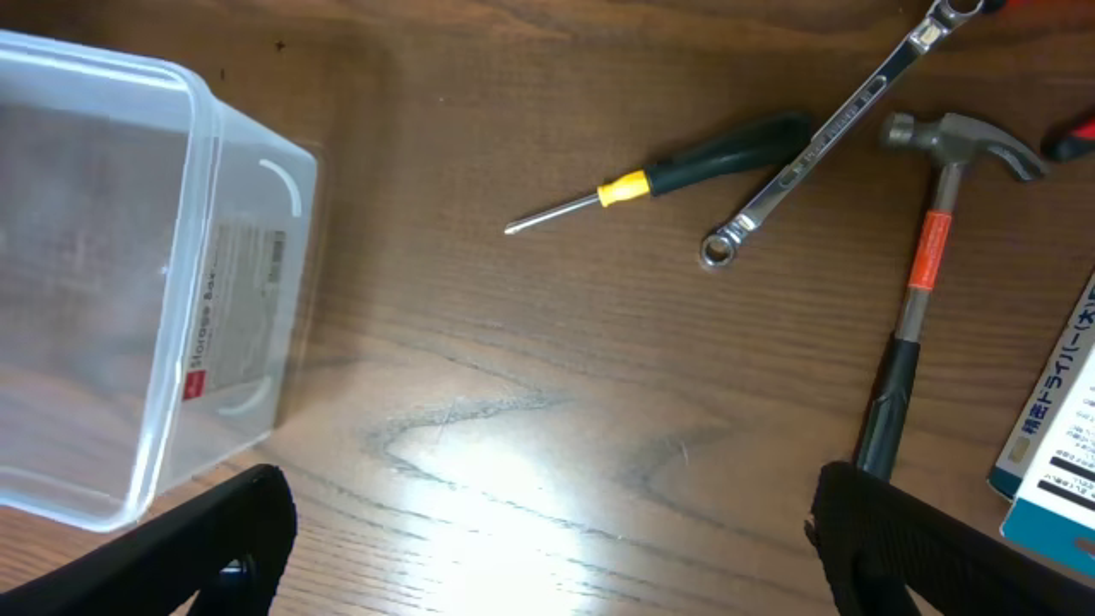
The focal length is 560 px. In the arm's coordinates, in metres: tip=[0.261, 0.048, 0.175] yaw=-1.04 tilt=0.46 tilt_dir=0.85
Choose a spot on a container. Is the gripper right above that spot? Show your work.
Container: at (103, 291)
Spot straight below the gripper: (600, 377)
Gap right in the image ≈ -0.294 m
Gap up in the image ≈ 0.042 m
Image right, in the arm's axes = (cos(yaw), sin(yaw)) = (cos(-1.04), sin(-1.04)) = (0.506, -0.862)
Image up, in the arm's axes = (-sin(yaw), cos(yaw)) = (0.862, 0.506)
Move = gap right × image right + gap up × image up = -0.294 × (0.506, -0.862) + 0.042 × (0.862, 0.506) = (-0.113, 0.275) m
Goal = tip + move = (0.261, 0.048) + (-0.113, 0.275) = (0.148, 0.323) m
Length of the move = √((-0.113)² + 0.275²) = 0.297 m
Lined up (within 0.02 m)? 0.297 ≥ 0.02, so no
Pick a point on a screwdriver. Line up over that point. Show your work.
Screwdriver: at (685, 171)
Spot straight below the gripper: (600, 377)
Gap right in the image ≈ 0.039 m
Gap up in the image ≈ 0.099 m
Image right, in the arm's axes = (cos(yaw), sin(yaw)) = (cos(-1.04), sin(-1.04)) = (0.506, -0.862)
Image up, in the arm's axes = (-sin(yaw), cos(yaw)) = (0.862, 0.506)
Move = gap right × image right + gap up × image up = 0.039 × (0.506, -0.862) + 0.099 × (0.862, 0.506) = (0.105, 0.016) m
Goal = tip + move = (0.261, 0.048) + (0.105, 0.016) = (0.366, 0.064) m
Length of the move = √(0.105² + 0.016²) = 0.106 m
Lined up already (within 0.02 m)? 0.106 ≥ 0.02, so no
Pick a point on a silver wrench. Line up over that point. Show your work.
Silver wrench: at (822, 130)
Spot straight below the gripper: (600, 377)
Gap right in the image ≈ 0.102 m
Gap up in the image ≈ 0.118 m
Image right, in the arm's axes = (cos(yaw), sin(yaw)) = (cos(-1.04), sin(-1.04)) = (0.506, -0.862)
Image up, in the arm's axes = (-sin(yaw), cos(yaw)) = (0.862, 0.506)
Move = gap right × image right + gap up × image up = 0.102 × (0.506, -0.862) + 0.118 × (0.862, 0.506) = (0.153, -0.028) m
Goal = tip + move = (0.261, 0.048) + (0.153, -0.028) = (0.414, 0.020) m
Length of the move = √(0.153² + (-0.028)²) = 0.156 m
Lined up already (within 0.02 m)? 0.156 ≥ 0.02, so no
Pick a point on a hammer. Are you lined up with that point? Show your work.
Hammer: at (924, 274)
Spot straight below the gripper: (600, 377)
Gap right in the image ≈ 0.145 m
Gap up in the image ≈ 0.051 m
Image right, in the arm's axes = (cos(yaw), sin(yaw)) = (cos(-1.04), sin(-1.04)) = (0.506, -0.862)
Image up, in the arm's axes = (-sin(yaw), cos(yaw)) = (0.862, 0.506)
Move = gap right × image right + gap up × image up = 0.145 × (0.506, -0.862) + 0.051 × (0.862, 0.506) = (0.117, -0.099) m
Goal = tip + move = (0.261, 0.048) + (0.117, -0.099) = (0.378, -0.051) m
Length of the move = √(0.117² + (-0.099)²) = 0.153 m
Lined up (within 0.02 m)? 0.153 ≥ 0.02, so no
